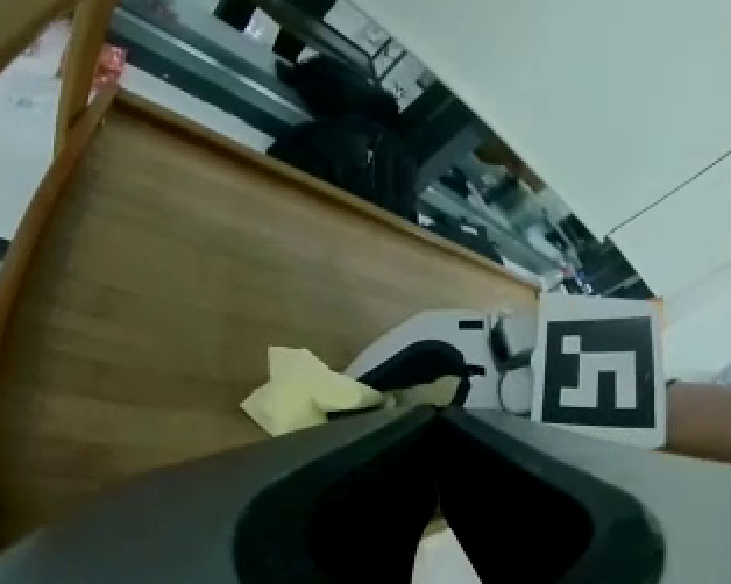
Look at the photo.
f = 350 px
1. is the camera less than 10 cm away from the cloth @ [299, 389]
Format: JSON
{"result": false}
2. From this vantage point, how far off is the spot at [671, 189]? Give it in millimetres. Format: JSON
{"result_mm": 980}
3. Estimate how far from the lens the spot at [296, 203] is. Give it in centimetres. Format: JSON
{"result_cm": 30.7}
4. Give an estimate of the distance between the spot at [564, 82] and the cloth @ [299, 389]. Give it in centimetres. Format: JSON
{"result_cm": 79.9}
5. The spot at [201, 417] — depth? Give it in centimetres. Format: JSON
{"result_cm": 19.2}
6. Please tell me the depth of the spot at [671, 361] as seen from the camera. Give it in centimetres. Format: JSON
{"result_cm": 219.4}
